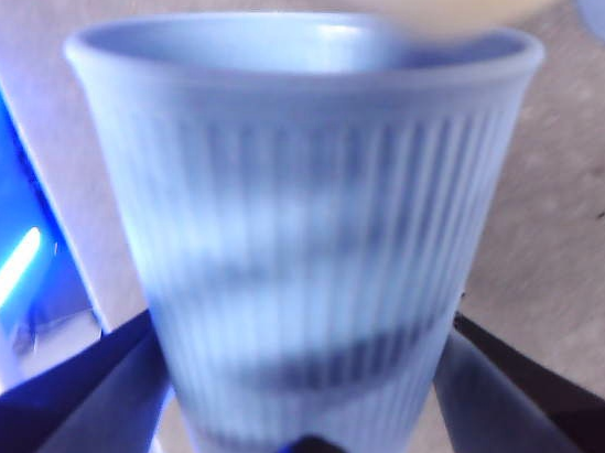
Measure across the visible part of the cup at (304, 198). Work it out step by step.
True size ≈ 8.9 cm
Opposite edges: (304, 13), (304, 434)
Apparent size = 434 - 13 = 421 px
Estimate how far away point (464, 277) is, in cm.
9.0
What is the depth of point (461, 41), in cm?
9.9
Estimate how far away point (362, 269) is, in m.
0.071
